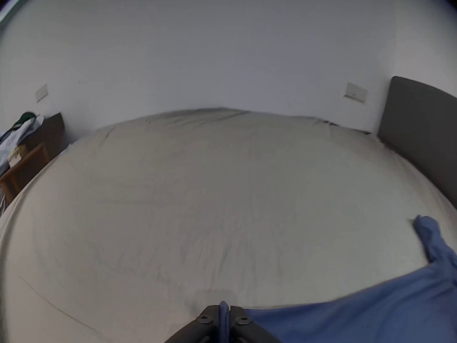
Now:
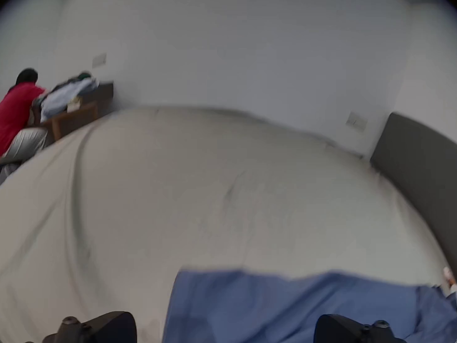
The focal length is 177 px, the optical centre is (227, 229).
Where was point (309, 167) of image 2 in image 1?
[328, 174]
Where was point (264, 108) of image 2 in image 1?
[240, 96]
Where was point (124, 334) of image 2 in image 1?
on the gripper
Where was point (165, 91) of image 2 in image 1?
[117, 106]
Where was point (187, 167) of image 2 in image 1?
[116, 259]
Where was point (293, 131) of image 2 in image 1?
[282, 118]
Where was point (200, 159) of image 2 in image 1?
[141, 225]
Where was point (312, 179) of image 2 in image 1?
[342, 202]
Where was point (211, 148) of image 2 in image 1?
[165, 188]
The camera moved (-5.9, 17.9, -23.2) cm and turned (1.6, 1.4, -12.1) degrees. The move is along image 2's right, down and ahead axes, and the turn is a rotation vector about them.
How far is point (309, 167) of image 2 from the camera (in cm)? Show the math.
Same point in image 1: (328, 174)
Lens distortion: too large to triangulate
Depth by eye ≈ 63.9 cm
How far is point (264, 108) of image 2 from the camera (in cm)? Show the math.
Same point in image 1: (240, 96)
Lens distortion: too large to triangulate
Depth by eye ≈ 106.3 cm
